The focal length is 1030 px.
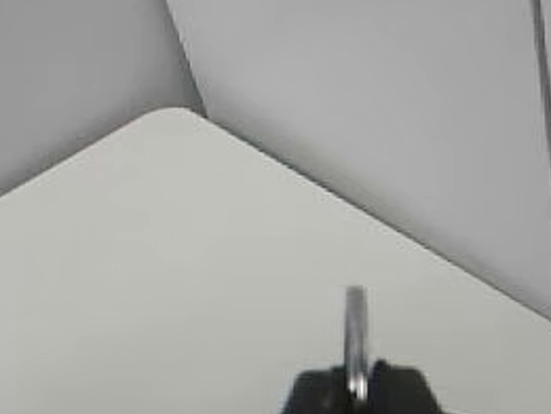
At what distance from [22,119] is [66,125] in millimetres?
37

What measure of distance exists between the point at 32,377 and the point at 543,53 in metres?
0.35

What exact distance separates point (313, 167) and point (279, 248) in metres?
0.09

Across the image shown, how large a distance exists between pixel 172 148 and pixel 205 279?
174mm

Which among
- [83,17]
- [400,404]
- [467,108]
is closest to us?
[400,404]

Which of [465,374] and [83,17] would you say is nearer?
[465,374]

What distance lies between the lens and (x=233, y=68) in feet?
2.46

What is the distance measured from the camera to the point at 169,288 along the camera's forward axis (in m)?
0.64

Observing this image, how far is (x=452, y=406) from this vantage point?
1.624 feet

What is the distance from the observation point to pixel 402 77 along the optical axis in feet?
1.77

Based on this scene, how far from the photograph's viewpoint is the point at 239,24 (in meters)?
0.70

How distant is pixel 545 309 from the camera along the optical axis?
1.730 feet

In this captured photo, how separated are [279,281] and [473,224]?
0.13 meters

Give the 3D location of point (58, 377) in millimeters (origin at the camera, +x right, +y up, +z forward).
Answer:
(-123, -97, 606)

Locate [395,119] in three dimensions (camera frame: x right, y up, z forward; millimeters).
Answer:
(67, 49, 570)

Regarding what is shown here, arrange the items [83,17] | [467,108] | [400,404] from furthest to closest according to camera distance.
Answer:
[83,17] → [467,108] → [400,404]

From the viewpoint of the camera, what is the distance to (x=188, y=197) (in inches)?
28.43

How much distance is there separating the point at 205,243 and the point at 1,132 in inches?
8.36

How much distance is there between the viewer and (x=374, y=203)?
25.70 inches

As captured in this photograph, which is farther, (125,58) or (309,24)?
(125,58)

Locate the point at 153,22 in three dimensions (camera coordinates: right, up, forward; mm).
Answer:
(-95, 145, 827)

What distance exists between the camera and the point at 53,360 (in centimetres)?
62.0

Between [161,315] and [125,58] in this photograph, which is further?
[125,58]
